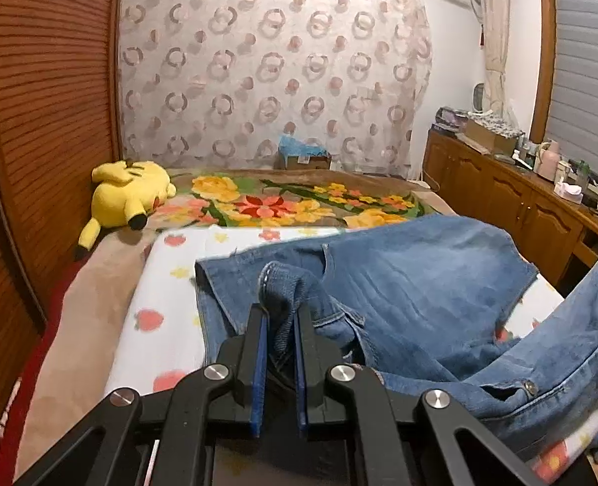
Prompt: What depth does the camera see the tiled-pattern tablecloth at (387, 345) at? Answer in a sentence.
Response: I can't tell, because I don't see any tiled-pattern tablecloth.

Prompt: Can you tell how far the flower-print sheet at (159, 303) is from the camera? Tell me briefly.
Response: Close to 0.31 metres.

